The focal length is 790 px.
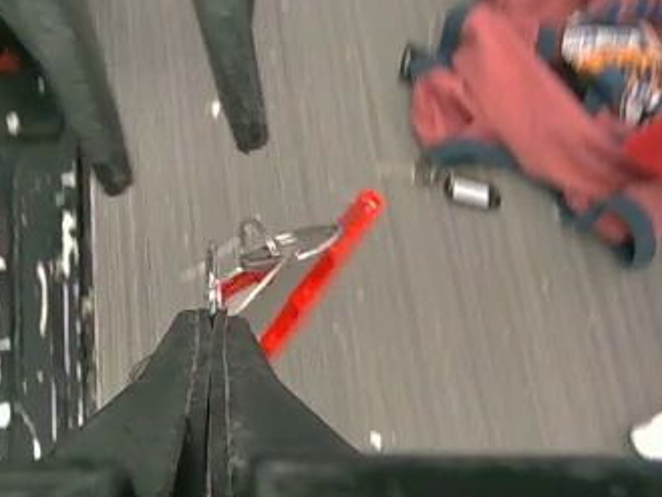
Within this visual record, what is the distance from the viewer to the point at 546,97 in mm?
623

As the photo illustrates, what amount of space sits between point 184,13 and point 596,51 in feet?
1.090

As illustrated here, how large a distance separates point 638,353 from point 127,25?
0.475 m

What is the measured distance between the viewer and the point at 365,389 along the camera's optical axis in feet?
1.881

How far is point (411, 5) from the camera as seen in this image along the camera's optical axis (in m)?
0.697

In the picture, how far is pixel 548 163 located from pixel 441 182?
80 mm

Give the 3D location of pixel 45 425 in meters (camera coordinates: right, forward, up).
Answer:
(-0.190, 0.509, -0.118)

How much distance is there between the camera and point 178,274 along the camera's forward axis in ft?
1.859

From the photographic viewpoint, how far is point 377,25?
68.2cm

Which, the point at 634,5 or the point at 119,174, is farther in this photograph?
the point at 634,5

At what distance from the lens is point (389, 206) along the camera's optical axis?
62.7cm

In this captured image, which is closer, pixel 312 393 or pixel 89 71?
pixel 89 71

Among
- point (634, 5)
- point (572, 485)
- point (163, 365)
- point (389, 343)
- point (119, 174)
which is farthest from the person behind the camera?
point (634, 5)

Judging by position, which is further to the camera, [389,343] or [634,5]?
[634,5]

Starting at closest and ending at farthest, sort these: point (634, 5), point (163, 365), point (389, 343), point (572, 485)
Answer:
point (572, 485) < point (163, 365) < point (389, 343) < point (634, 5)

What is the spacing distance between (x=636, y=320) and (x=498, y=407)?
13.9 centimetres

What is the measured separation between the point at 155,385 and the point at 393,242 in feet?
1.711

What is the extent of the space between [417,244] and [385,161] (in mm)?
72

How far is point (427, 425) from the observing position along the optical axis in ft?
1.892

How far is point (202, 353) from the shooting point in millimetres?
115

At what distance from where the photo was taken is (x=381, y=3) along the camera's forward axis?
2.267 ft

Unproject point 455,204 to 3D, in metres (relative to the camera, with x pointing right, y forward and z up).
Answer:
(0.096, 0.642, 0.035)

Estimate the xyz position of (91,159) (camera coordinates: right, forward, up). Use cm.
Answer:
(-4.0, 12.8, 1.5)
